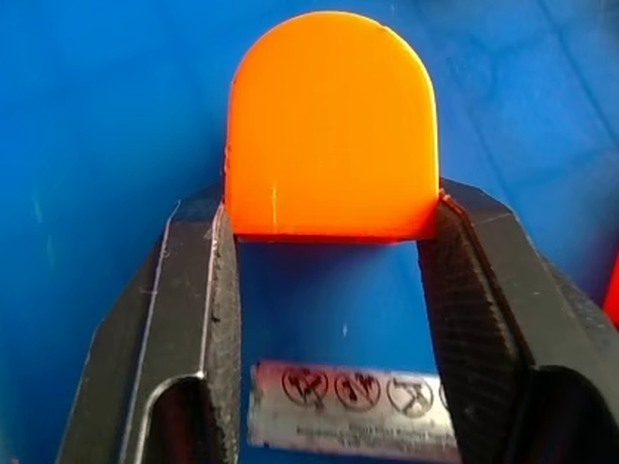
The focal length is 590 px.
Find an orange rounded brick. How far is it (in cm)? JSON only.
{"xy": [331, 130], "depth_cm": 8.8}
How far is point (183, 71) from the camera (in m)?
0.12
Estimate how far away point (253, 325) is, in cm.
10.6
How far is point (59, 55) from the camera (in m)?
0.12
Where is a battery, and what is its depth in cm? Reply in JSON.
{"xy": [353, 396], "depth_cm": 9.9}
